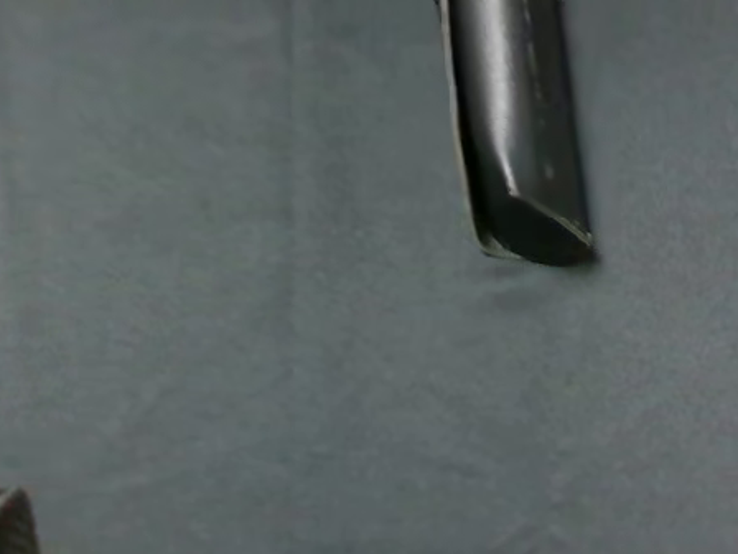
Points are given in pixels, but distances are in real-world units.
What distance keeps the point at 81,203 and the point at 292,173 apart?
0.253ft

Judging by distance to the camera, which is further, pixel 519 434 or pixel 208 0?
pixel 208 0

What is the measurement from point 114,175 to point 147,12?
6.5 cm

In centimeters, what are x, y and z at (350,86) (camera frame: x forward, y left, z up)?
(38.1, 0.7, 7.2)

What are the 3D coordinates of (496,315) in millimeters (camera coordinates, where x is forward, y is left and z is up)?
(364, -47, -14)

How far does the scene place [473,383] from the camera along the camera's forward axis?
0.36 meters

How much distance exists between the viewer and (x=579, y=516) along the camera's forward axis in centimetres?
35.1

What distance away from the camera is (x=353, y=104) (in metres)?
0.38

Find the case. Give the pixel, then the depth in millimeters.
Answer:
[509,76], 322 millimeters

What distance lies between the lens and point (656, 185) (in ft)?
1.22

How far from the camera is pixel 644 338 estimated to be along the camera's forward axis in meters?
0.36

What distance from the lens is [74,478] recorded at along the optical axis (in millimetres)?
355

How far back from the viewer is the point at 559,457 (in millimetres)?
355

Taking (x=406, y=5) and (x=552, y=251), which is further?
(x=406, y=5)

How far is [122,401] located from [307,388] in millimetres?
65

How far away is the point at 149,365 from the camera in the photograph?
36.2 centimetres

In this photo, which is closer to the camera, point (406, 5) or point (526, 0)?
point (526, 0)

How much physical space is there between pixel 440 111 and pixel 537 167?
74 mm
